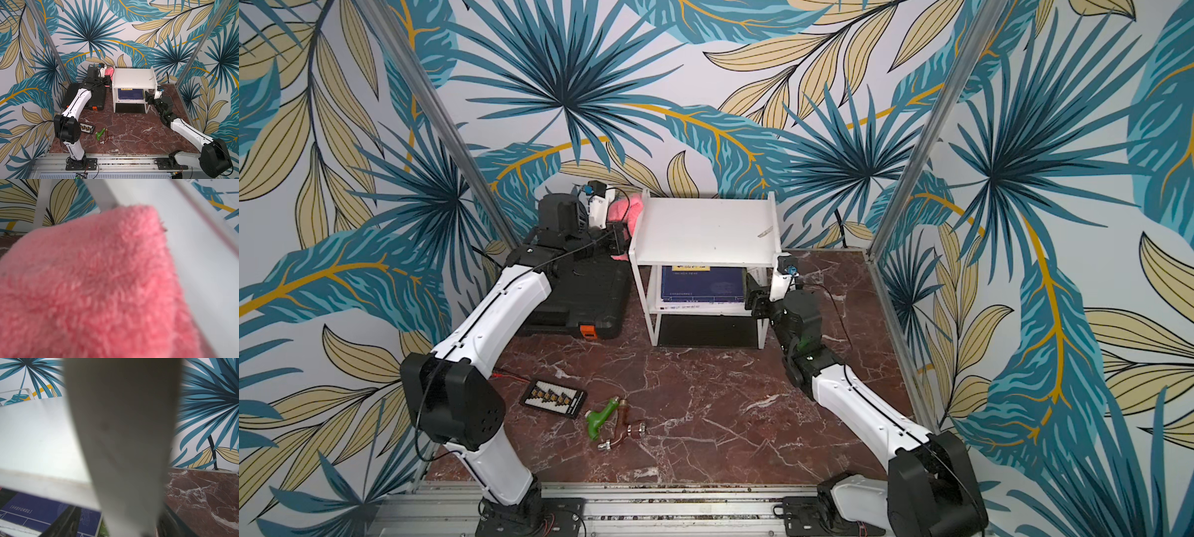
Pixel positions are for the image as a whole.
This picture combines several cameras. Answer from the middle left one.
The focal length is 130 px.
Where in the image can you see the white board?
[193,246]

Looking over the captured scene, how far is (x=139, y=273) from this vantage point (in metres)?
0.051

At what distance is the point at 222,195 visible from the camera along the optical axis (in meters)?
0.621

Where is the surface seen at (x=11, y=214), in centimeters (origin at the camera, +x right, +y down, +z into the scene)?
(-30.4, -14.3, 32.4)

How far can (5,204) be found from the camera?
295mm

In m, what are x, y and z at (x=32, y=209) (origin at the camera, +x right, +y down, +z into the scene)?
(-0.260, -0.165, 0.353)

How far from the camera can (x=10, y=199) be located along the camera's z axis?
11.51 inches

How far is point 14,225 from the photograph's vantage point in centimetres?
35.6

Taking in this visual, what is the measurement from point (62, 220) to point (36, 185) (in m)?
0.158

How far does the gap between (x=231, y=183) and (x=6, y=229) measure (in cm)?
83.0

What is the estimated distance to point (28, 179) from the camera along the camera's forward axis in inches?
11.19

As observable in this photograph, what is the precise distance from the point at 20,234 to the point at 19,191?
13.3cm

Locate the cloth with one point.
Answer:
(79, 298)

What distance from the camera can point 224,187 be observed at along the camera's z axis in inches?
24.13

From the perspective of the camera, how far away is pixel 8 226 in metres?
0.345
